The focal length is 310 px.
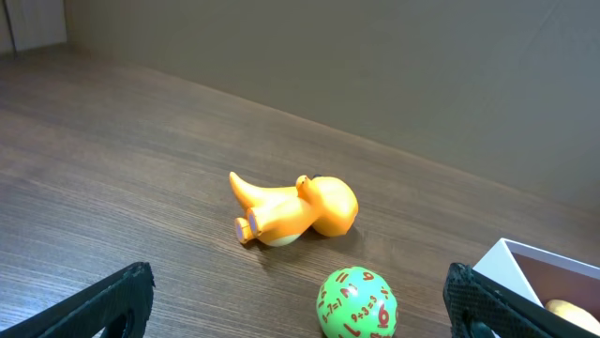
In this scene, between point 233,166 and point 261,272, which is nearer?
point 261,272

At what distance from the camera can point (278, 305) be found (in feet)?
0.892

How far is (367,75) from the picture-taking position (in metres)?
0.570

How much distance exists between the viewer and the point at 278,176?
1.437ft

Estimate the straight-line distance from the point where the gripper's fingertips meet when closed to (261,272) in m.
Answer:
0.214

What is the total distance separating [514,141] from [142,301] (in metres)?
0.688

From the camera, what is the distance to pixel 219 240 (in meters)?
0.313

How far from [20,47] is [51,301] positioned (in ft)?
1.782

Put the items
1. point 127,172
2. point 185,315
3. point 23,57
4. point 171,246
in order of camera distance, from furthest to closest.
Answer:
point 23,57 > point 127,172 > point 171,246 > point 185,315

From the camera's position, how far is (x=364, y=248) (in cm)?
36.4

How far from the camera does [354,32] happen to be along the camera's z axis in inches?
21.05

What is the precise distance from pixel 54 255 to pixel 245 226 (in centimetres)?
15.9

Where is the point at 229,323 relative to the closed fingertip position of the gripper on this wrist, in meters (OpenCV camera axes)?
(-0.058, 0.091, 0.151)

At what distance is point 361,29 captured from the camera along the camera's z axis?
53.0 cm

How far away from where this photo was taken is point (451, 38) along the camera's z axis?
1.688 ft

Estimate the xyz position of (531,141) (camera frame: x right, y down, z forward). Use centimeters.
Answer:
(44.5, -5.5, 58.4)

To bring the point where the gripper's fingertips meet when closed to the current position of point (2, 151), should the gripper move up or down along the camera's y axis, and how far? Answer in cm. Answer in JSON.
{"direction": "up", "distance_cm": 5.3}

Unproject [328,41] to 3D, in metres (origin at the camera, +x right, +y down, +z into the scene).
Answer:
(0.049, -0.232, 0.550)

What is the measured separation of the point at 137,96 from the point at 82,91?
0.253 feet

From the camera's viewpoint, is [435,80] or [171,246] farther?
[435,80]

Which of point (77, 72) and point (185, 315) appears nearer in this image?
point (185, 315)

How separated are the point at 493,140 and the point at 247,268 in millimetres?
547

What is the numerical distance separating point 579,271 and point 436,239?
14.9 centimetres

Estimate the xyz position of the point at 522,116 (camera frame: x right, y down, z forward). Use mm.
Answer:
(413, -99, 563)

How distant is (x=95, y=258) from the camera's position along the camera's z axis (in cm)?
25.9

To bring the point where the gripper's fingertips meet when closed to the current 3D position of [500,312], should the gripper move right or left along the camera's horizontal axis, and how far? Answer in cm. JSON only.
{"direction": "right", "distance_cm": 4.7}

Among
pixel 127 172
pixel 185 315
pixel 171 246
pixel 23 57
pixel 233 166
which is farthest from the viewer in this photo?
pixel 23 57
